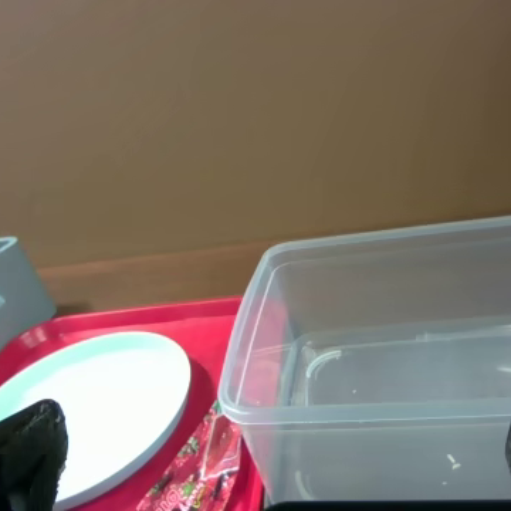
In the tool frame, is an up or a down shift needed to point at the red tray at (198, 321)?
down
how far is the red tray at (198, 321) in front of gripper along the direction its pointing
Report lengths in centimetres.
approximately 33.0 cm
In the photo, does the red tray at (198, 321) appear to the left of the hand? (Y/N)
Y
